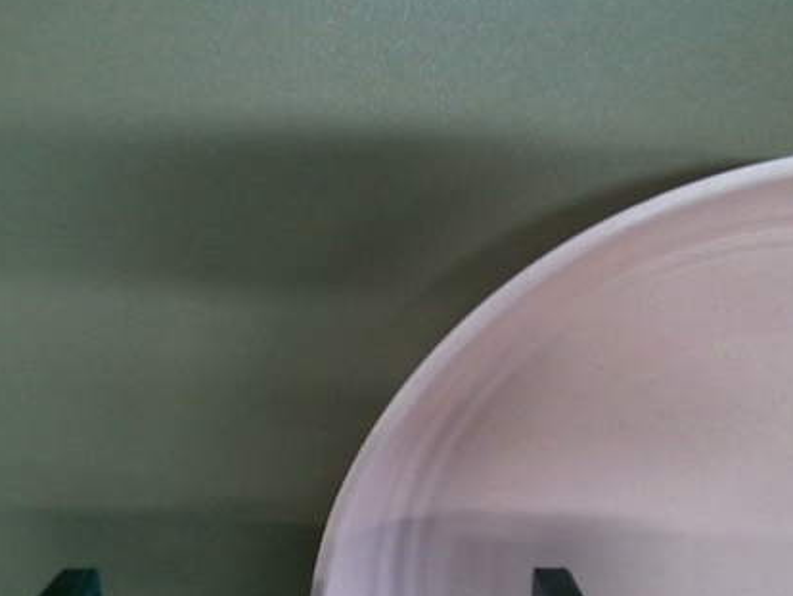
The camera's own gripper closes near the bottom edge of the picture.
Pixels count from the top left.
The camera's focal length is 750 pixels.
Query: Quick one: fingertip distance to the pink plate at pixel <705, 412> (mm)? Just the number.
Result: 91
